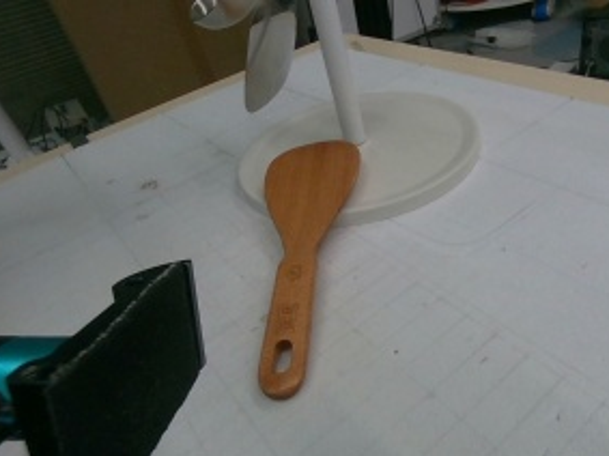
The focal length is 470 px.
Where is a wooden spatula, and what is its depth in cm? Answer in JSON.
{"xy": [310, 179], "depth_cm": 34.9}
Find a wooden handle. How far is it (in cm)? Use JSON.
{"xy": [287, 332], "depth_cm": 25.0}
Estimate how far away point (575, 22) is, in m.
2.519
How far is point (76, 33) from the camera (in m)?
1.593
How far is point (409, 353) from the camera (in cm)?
24.0
